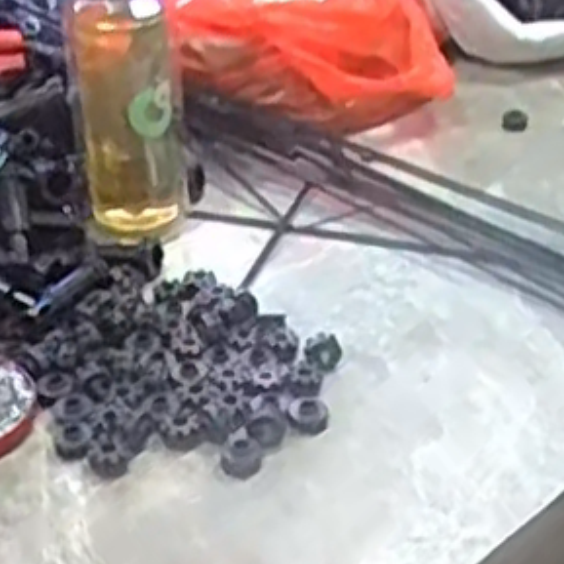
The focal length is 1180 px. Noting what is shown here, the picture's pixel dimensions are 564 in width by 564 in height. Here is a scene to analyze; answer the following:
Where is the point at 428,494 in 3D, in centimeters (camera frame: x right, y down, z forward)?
(6.6, 9.6, 52.8)

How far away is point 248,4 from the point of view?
801 millimetres

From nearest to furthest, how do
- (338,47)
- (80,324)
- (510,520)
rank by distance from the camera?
(510,520)
(80,324)
(338,47)

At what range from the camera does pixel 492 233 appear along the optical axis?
27.80 inches

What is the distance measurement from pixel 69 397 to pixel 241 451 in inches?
3.67

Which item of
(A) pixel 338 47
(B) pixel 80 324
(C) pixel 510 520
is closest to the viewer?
(C) pixel 510 520

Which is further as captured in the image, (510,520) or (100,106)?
(100,106)

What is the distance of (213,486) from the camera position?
0.540 m

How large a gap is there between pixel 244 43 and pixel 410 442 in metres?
0.359

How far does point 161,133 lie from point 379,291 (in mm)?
157

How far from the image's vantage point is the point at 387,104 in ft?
2.696

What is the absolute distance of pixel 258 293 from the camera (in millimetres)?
678

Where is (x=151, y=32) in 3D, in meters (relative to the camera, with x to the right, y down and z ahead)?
(-0.072, -0.137, 0.658)

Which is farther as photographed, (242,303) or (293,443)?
(242,303)

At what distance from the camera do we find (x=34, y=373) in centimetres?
59.7

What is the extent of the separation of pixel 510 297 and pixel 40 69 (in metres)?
0.359

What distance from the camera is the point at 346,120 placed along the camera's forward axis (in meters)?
0.847

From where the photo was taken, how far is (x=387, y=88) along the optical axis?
2.653 feet

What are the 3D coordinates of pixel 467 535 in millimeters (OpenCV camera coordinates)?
(80, 110, 507)

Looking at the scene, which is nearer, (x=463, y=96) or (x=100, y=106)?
(x=100, y=106)

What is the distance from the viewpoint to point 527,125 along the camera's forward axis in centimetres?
84.7

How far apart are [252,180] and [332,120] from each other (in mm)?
104

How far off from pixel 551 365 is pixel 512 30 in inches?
14.60
